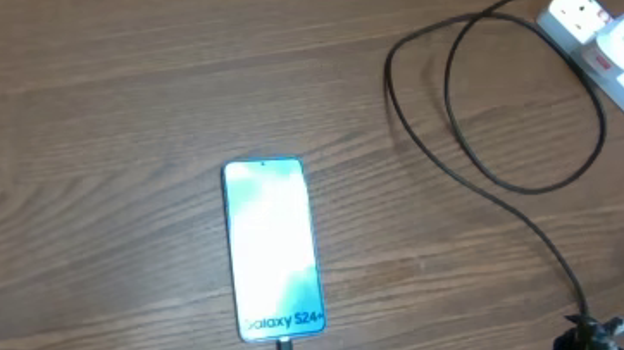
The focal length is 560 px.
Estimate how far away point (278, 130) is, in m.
0.536
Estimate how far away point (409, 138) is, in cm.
55.7
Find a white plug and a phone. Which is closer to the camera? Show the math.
White plug: at (599, 38), depth: about 56.8 cm
Phone: at (273, 250), depth: about 49.3 cm
Comparison: 49.3 < 56.8
Closer to the camera: phone
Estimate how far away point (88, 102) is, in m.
0.512
